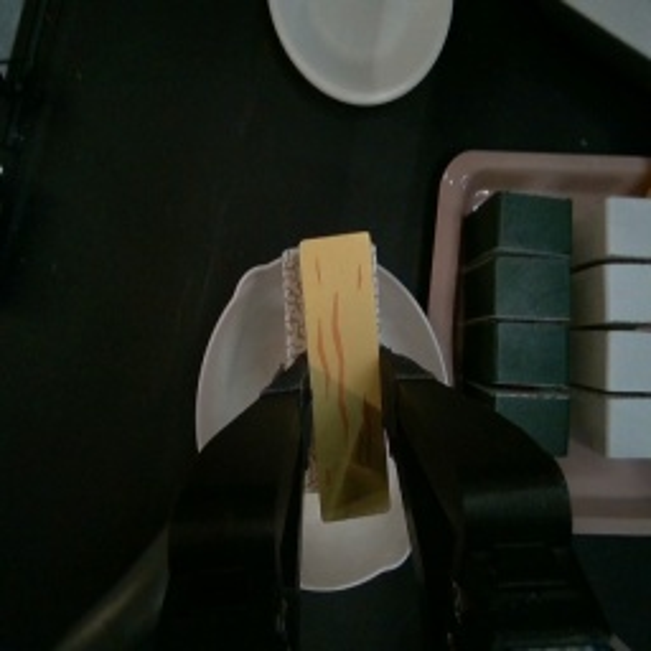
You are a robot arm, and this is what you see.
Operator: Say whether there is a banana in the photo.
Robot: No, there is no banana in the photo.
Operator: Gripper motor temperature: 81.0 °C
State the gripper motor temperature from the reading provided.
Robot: The gripper motor temperature is 81.0 °C.
Operator: Find the distance between the point at x=219, y=420 and the egg sushi seen at x=344, y=357.
Robot: Looks like 8.7 centimetres.
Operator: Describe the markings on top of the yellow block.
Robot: Thin, wavy orange-brown lines
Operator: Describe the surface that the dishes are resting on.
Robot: The dishes are resting on a dark, nearly black surface.
